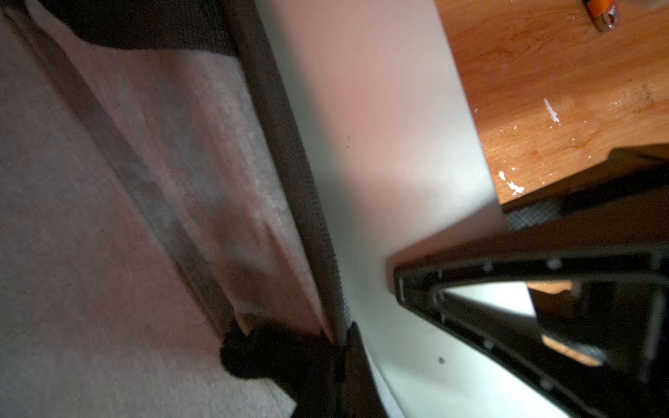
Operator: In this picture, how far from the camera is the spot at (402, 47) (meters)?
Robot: 0.075 m
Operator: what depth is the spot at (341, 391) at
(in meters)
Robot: 0.071 m
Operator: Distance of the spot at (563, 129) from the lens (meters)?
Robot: 0.254 m
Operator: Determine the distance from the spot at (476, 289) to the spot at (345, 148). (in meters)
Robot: 0.069 m
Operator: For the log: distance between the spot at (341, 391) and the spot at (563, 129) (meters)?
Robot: 0.332 m
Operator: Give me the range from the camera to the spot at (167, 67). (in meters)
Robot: 0.075 m
